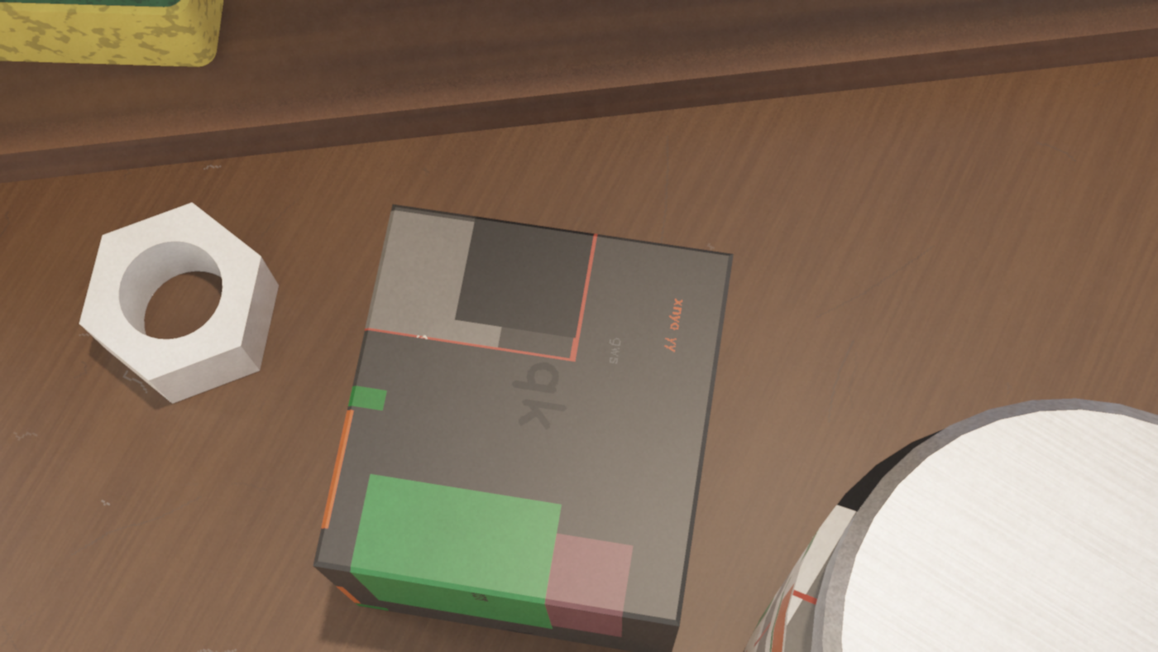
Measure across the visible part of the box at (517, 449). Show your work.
Real size: about 7.4 cm
Edges: (491, 627), (550, 227)
Size in pixels = sqrt((550 - 491)^2 + (627 - 227)^2) = 404 px
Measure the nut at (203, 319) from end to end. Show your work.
Real size: about 4.0 cm
Edges: (102, 236), (260, 365)
Size in pixels = sqrt((260 - 102)^2 + (365 - 236)^2) = 204 px
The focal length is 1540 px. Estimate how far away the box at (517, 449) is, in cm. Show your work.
Depth = focal length * real size / size in pixels = 1540 * 7.4 / 404 = 28.2 cm
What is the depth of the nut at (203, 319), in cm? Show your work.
Depth = focal length * real size / size in pixels = 1540 * 4.0 / 204 = 30.2 cm
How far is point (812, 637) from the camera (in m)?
0.192
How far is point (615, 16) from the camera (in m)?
0.321
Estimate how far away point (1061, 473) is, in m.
0.184
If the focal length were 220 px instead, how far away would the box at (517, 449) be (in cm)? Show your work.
Depth = focal length * real size / size in pixels = 220 * 7.4 / 404 = 4.0 cm
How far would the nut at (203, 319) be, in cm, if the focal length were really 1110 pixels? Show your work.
Depth = focal length * real size / size in pixels = 1110 * 4.0 / 204 = 21.8 cm
